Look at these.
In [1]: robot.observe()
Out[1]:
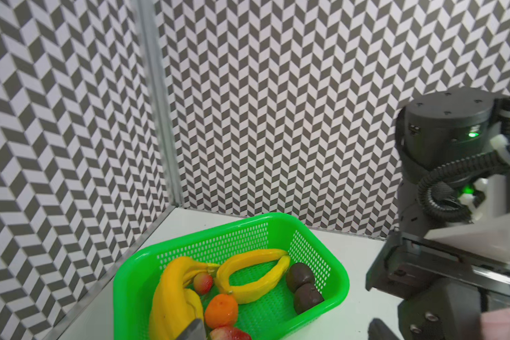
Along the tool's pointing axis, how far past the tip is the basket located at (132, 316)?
18.1 centimeters
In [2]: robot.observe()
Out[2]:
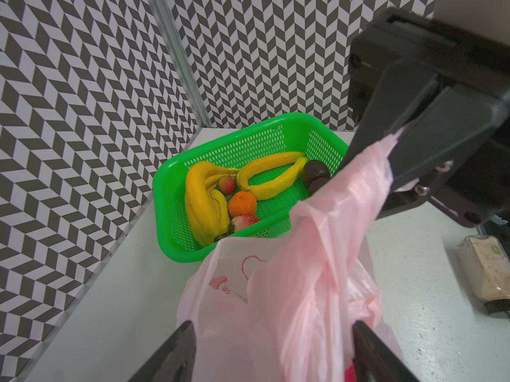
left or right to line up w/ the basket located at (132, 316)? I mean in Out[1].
Left
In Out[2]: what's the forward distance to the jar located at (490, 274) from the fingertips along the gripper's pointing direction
17.0 centimeters
